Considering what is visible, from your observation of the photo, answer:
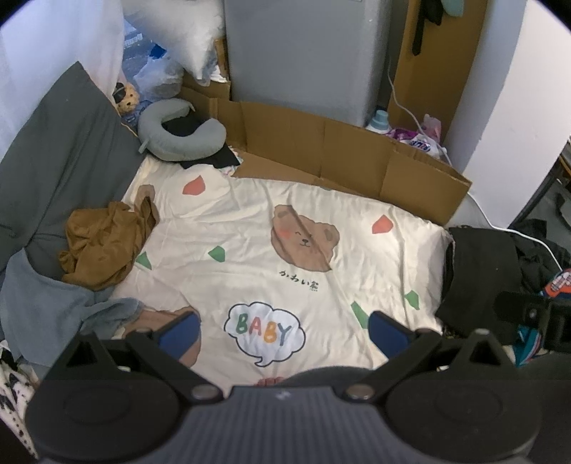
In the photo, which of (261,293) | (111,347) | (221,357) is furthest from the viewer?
(261,293)

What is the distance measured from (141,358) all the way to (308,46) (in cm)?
77.7

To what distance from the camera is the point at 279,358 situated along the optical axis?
0.523m

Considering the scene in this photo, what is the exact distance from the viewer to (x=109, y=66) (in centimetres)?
53.7

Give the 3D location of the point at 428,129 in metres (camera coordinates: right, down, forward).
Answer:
(0.480, -0.390, 0.687)

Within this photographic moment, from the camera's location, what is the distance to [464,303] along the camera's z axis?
0.501 m

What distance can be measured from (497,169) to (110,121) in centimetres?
112.3

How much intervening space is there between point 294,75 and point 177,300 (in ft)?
2.321

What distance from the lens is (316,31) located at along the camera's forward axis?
51.2 cm

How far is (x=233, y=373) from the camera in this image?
50.7cm

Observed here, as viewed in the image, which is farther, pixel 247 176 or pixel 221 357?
pixel 247 176

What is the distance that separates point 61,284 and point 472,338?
0.749m

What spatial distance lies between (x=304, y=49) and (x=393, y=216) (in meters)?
0.555

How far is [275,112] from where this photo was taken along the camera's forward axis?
2.444ft

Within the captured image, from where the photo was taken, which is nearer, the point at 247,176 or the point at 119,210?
the point at 119,210

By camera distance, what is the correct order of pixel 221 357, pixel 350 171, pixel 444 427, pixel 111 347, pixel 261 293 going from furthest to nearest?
pixel 350 171 > pixel 261 293 > pixel 221 357 > pixel 111 347 > pixel 444 427

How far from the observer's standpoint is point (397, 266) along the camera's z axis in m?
0.644

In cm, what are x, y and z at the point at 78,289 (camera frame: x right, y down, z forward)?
(-52.2, 10.3, 51.7)

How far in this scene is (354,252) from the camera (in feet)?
2.200

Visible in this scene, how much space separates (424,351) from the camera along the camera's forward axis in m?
0.075

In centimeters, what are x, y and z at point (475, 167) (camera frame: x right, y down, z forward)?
(51.4, -21.7, 52.5)

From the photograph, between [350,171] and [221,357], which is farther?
[350,171]

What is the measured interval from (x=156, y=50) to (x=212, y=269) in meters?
0.909
